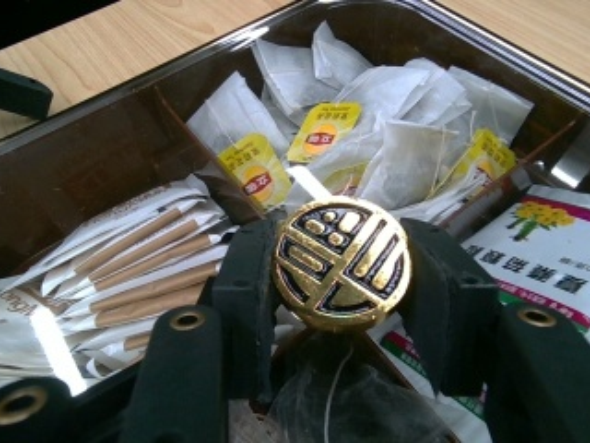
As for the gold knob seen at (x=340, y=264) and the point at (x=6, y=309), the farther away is the point at (x=6, y=309).
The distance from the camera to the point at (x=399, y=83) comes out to 166mm.
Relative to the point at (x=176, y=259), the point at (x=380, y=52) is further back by 66mm.
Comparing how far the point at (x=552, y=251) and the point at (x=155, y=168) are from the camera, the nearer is the point at (x=552, y=251).
